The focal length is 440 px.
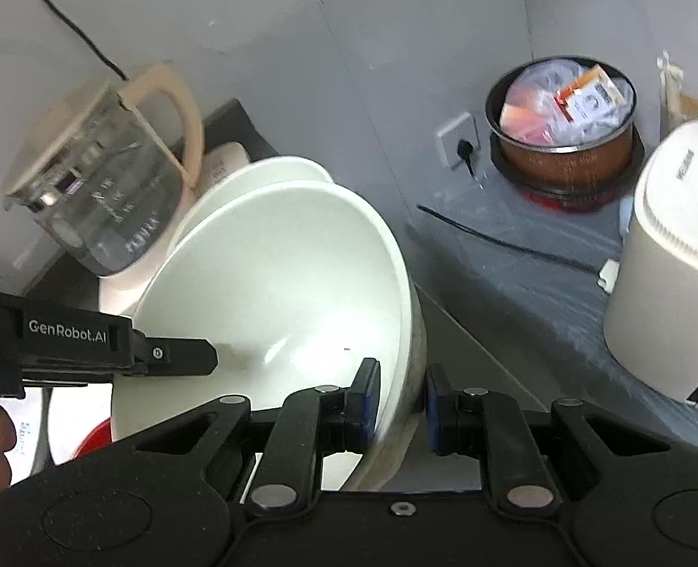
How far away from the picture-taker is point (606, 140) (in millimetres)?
449

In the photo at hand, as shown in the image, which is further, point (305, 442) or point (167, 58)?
point (167, 58)

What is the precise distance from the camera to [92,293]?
483 mm

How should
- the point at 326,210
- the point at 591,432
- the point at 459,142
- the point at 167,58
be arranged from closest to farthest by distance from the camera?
the point at 591,432 < the point at 326,210 < the point at 167,58 < the point at 459,142

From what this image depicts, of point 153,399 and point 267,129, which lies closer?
point 153,399

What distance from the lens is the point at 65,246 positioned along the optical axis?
366 mm

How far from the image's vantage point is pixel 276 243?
7.41 inches

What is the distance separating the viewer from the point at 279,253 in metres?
0.191

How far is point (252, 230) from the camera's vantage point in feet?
0.612

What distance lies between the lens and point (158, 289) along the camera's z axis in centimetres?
18.5

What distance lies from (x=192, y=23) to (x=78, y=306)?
374mm

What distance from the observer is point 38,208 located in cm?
31.5

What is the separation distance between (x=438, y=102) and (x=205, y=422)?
0.720 meters

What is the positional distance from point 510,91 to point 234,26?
1.350 feet

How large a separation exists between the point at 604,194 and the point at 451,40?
0.353m

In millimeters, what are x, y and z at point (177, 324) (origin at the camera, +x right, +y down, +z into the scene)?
(-81, 20, 191)

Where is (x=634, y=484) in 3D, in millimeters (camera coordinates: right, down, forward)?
(42, 31, 50)
